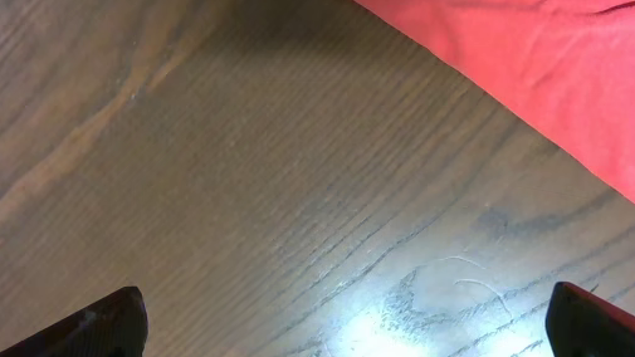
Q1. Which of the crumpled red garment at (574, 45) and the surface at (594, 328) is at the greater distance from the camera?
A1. the crumpled red garment at (574, 45)

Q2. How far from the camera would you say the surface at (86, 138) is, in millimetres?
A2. approximately 254 millimetres

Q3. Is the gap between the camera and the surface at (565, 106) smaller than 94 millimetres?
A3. no

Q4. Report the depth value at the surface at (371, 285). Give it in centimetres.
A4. approximately 23.7 centimetres

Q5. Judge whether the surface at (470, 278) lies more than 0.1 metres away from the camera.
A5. yes

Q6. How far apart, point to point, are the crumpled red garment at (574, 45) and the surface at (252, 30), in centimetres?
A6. approximately 17.3 centimetres

